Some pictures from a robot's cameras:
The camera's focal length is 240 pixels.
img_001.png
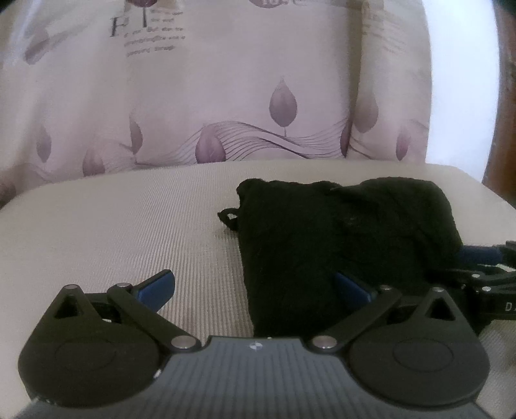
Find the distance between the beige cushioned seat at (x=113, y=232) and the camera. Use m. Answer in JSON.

{"estimate_m": 0.252}

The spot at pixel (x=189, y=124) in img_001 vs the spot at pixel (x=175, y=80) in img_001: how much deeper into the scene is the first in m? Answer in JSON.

{"estimate_m": 0.054}

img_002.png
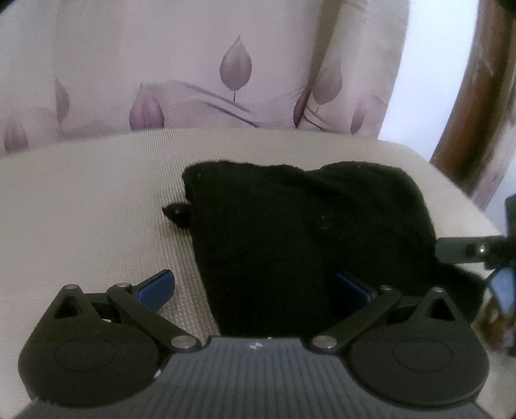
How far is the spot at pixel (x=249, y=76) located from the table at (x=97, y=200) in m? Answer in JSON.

{"estimate_m": 0.294}

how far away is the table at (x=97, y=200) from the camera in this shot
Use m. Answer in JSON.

{"estimate_m": 0.205}

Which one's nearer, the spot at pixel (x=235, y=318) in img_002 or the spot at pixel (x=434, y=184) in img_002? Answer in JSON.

{"estimate": "spot at pixel (x=235, y=318) in img_002"}

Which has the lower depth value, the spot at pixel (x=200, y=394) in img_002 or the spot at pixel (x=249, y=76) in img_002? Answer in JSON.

{"estimate": "spot at pixel (x=200, y=394) in img_002"}

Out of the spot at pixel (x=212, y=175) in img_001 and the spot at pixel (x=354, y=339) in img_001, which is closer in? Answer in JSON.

{"estimate": "spot at pixel (x=354, y=339) in img_001"}

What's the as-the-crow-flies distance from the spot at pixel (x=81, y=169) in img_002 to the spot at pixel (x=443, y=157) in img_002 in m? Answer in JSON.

{"estimate_m": 1.123}

